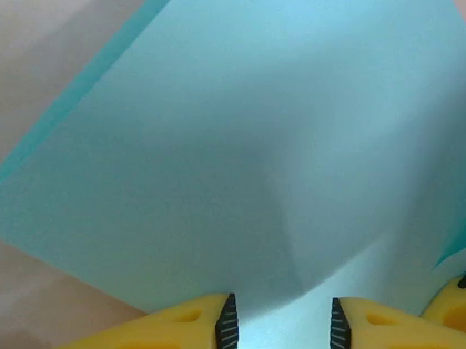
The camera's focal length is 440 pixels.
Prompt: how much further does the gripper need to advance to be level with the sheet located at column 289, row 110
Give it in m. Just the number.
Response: 0.016

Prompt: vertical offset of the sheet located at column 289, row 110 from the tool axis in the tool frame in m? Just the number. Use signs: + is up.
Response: 0.041

